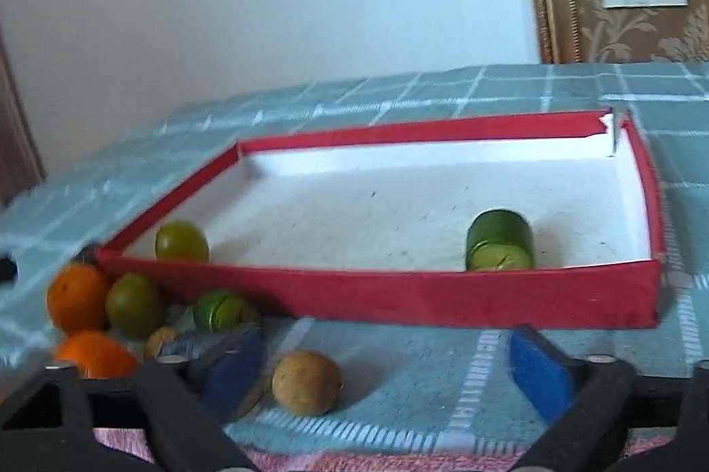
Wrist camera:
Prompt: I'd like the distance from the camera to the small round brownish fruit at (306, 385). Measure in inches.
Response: 7 inches

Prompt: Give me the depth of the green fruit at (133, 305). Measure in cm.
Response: 23 centimeters

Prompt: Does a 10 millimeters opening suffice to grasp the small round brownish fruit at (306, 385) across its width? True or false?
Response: false

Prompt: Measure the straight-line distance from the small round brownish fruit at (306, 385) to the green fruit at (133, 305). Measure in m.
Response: 0.12 meters

